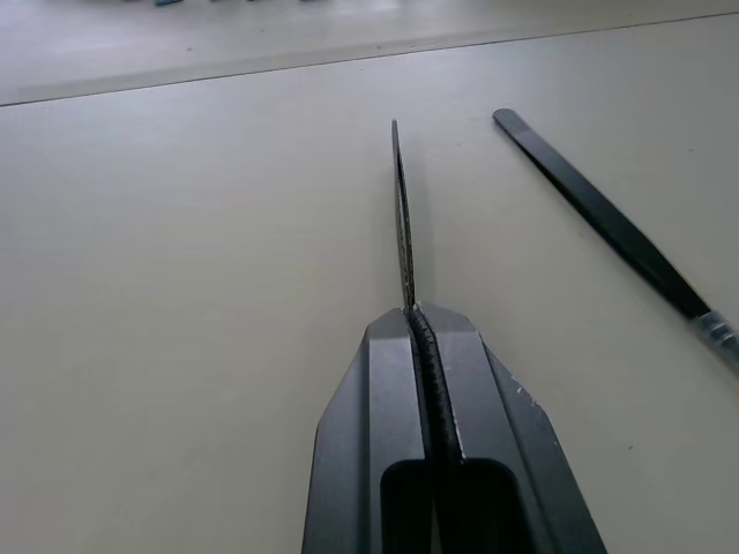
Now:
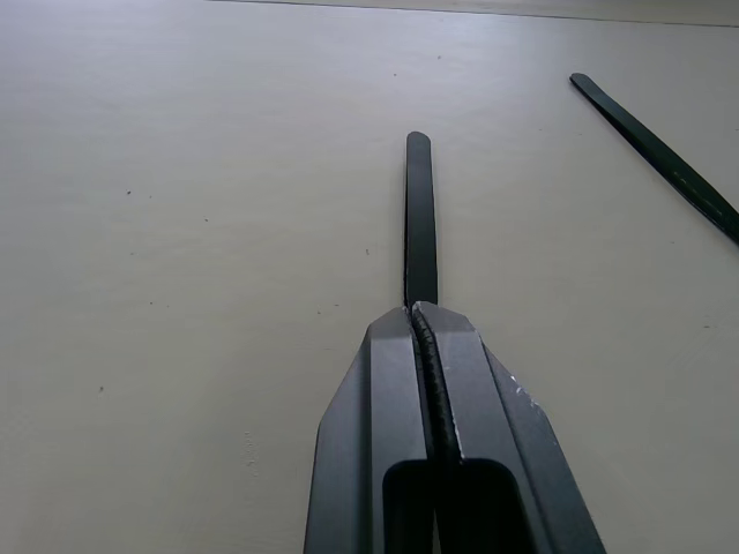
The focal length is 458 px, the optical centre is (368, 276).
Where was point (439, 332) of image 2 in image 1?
on the gripper
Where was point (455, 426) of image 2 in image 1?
on the gripper
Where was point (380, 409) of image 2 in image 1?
on the gripper
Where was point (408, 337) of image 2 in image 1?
on the gripper
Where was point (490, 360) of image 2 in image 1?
on the gripper
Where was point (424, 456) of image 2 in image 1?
on the gripper
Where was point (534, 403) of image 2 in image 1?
on the gripper
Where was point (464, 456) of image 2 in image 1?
on the gripper
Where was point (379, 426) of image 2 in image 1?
on the gripper
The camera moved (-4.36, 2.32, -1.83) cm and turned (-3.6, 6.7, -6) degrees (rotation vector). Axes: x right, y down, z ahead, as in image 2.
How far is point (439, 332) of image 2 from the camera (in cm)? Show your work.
Match in image 1: it moves with the camera, so can't triangulate
Estimated depth ≈ 8.2 cm
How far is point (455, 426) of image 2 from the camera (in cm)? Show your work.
Match in image 1: it moves with the camera, so can't triangulate
Estimated depth ≈ 6.2 cm
